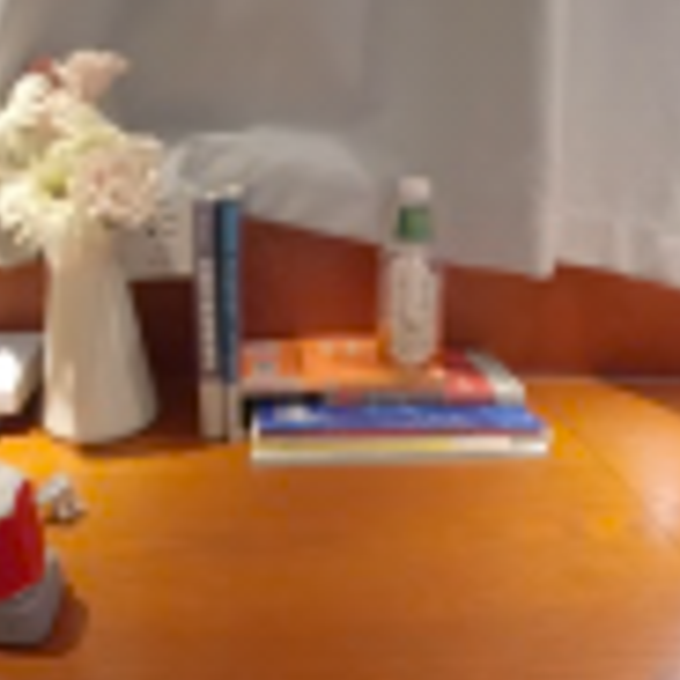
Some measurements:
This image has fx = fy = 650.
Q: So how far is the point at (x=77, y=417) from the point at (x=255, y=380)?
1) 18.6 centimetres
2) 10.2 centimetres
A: 1) 18.6 centimetres
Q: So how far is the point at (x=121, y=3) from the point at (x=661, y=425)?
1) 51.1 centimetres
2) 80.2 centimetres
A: 2) 80.2 centimetres
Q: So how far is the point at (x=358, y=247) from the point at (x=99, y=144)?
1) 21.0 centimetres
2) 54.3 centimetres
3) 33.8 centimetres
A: 3) 33.8 centimetres
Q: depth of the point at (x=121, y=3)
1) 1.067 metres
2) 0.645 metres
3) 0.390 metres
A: 2) 0.645 metres
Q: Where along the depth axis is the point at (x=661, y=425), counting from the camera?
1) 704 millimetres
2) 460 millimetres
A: 1) 704 millimetres
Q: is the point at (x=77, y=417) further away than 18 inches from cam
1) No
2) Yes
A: 2) Yes
